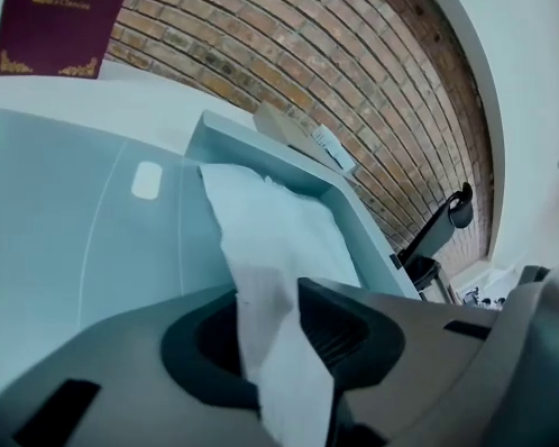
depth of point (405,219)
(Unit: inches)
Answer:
Looks like 34.0 inches.
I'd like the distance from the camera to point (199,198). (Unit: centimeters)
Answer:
About 13.4 centimeters from the camera.
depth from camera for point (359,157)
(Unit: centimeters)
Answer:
Depth: 58.9 centimeters.
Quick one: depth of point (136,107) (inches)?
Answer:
It's roughly 5.2 inches from the lens.
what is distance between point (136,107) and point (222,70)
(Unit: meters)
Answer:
Approximately 0.398 meters.
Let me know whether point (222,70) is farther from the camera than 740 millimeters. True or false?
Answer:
false
